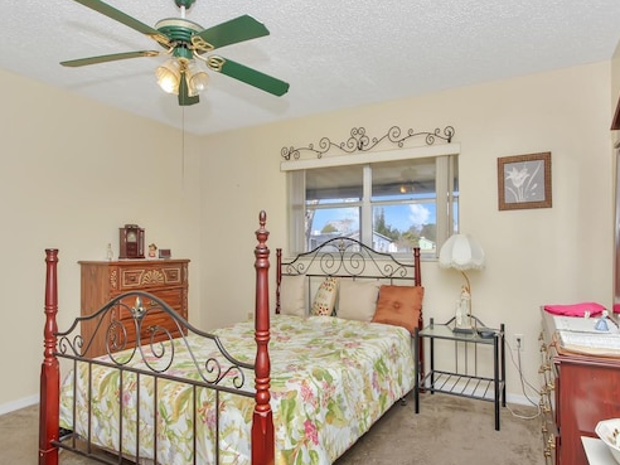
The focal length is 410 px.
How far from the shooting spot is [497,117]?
3.35 meters

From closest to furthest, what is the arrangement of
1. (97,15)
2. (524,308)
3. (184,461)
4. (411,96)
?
(184,461) → (97,15) → (524,308) → (411,96)

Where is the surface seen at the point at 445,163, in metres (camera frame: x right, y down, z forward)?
(1.20, -0.61, 3.59)

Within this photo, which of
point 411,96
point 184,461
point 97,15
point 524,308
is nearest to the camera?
point 184,461

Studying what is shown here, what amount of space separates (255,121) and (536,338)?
11.3ft

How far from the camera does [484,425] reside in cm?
271

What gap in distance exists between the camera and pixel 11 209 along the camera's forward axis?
343cm

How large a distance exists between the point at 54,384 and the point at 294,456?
1434 mm

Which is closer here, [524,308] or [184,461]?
[184,461]

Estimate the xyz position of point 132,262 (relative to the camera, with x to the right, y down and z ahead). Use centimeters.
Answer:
(-156, 28, 377)

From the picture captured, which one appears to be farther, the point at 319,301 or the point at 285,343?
the point at 319,301

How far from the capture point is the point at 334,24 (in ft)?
8.54

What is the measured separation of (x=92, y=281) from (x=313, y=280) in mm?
1999

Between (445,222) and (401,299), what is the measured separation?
2.64ft

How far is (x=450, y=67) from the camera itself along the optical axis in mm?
3143

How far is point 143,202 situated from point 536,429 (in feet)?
13.4

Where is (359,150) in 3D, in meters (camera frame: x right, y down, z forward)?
(0.49, -0.78, 4.00)

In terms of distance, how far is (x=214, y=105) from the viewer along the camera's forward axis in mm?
4089

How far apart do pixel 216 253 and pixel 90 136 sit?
1.72 meters

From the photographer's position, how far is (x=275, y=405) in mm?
1739

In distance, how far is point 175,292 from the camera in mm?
4156

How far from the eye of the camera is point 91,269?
378cm
